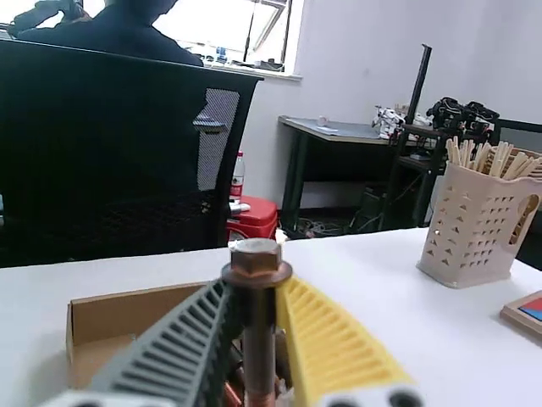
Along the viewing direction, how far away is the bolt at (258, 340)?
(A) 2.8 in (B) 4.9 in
(B) 4.9 in

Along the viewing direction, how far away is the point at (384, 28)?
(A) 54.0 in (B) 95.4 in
(B) 95.4 in

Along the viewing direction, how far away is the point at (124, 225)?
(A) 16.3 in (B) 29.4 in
(B) 29.4 in

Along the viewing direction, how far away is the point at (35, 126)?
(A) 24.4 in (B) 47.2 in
(A) 24.4 in

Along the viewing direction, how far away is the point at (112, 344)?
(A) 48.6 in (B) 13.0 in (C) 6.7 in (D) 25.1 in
(B) 13.0 in

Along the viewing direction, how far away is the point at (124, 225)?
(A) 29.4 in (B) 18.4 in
(A) 29.4 in

